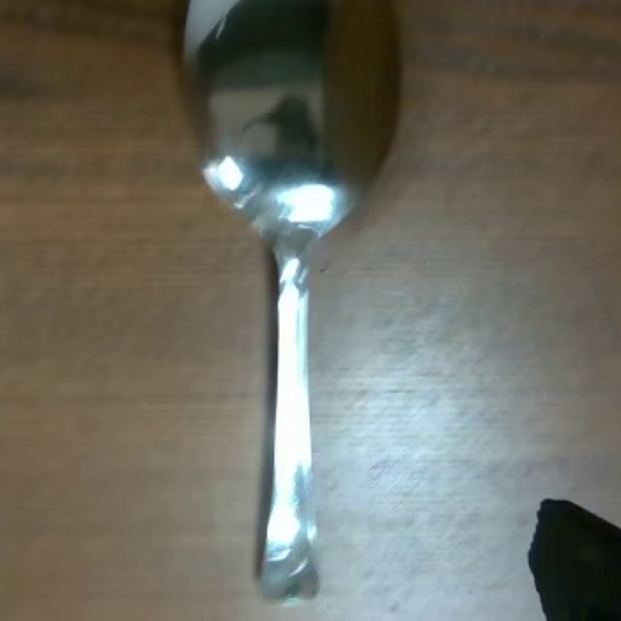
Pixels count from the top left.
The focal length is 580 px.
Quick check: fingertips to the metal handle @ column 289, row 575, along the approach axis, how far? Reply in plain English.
The axial distance from the jaws to the metal handle is 0.059 m.
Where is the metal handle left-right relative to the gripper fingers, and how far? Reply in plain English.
The left/right displacement of the metal handle relative to the tool tip is 0.012 m right.
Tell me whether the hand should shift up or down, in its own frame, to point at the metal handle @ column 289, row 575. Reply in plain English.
In gripper coordinates, pointing straight at the metal handle @ column 289, row 575 requires the gripper to move down.
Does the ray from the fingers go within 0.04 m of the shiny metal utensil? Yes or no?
No
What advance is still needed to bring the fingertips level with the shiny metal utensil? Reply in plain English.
To be level with the shiny metal utensil, the gripper must still advance 0.054 m.
